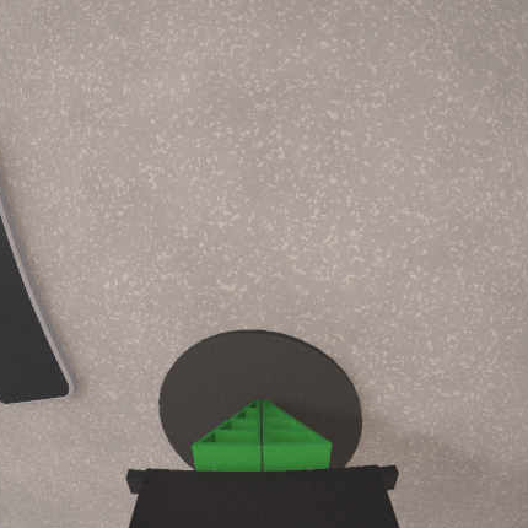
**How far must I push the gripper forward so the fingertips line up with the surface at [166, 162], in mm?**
roughly 15 millimetres

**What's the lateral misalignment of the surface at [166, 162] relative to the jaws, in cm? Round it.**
left by 4 centimetres

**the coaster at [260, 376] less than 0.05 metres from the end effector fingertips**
yes

